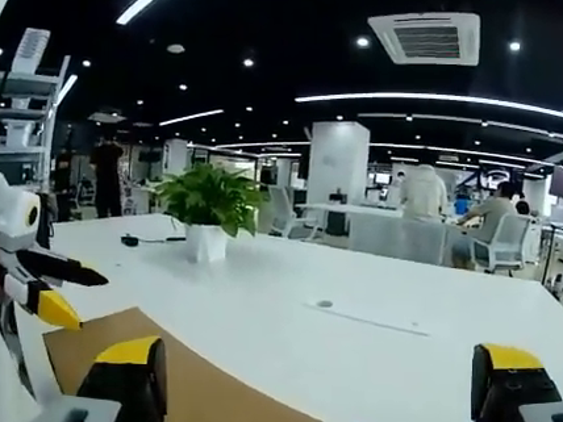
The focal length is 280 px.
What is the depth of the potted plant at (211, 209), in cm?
89.3
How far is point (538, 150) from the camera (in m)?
4.268
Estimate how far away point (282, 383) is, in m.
0.345
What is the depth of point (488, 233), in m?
2.243
